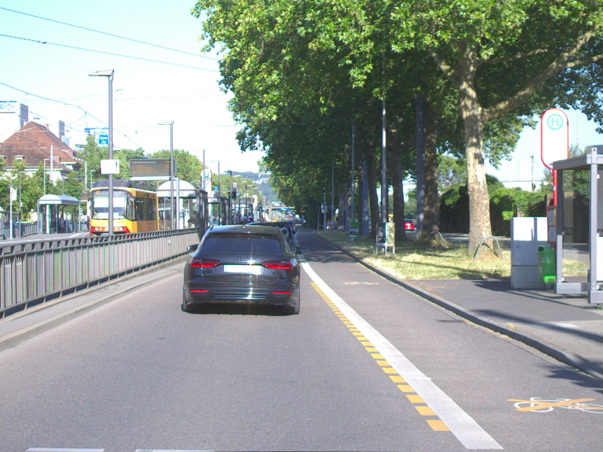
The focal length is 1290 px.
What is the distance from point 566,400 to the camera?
1131 centimetres

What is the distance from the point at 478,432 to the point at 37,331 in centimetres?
765

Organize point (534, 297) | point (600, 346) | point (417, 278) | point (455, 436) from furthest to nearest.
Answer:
point (417, 278), point (534, 297), point (600, 346), point (455, 436)

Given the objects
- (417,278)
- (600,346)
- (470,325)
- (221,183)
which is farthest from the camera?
(221,183)

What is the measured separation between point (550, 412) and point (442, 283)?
732 inches

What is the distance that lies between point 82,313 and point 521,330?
625 centimetres

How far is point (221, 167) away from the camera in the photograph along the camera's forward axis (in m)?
64.1

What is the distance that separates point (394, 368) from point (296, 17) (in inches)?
886

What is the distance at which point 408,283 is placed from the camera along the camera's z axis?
100 feet

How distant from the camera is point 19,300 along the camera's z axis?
17.3 metres

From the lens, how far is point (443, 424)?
9760mm

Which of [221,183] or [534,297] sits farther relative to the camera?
[221,183]

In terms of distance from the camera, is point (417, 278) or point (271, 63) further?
point (271, 63)

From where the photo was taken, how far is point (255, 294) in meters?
19.3

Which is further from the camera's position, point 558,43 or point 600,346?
point 558,43

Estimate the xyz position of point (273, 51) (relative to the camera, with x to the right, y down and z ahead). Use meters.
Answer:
(-0.80, -4.87, 36.29)

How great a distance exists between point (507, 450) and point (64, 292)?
43.0 feet

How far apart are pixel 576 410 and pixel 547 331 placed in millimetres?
6433

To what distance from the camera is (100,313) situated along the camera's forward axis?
786 inches

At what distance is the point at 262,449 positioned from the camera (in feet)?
28.0

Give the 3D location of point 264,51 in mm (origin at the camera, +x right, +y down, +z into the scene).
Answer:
(-1023, -4824, 35894)

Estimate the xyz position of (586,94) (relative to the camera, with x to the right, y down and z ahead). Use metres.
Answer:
(11.70, -5.36, 53.12)

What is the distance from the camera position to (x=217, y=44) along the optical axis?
45205 mm
